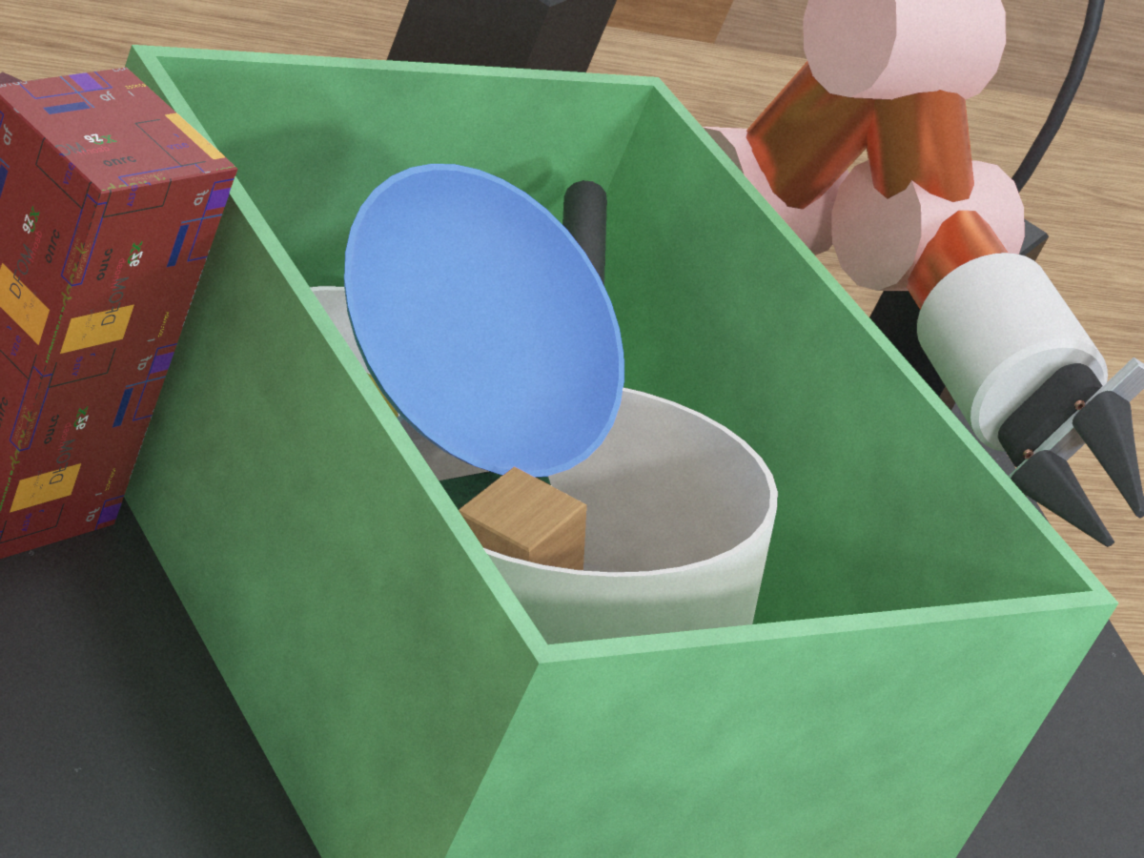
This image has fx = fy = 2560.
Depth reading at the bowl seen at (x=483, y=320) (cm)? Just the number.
114.7
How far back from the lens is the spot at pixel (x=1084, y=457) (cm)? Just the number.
153.9
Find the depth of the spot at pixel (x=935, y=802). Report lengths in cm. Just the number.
112.4
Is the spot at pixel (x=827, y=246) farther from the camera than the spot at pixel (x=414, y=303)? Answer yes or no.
Yes
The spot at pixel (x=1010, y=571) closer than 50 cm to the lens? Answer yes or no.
No
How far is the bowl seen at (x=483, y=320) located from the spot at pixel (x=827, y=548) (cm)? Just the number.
20.6
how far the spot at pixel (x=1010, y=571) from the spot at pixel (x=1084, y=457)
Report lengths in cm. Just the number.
43.3
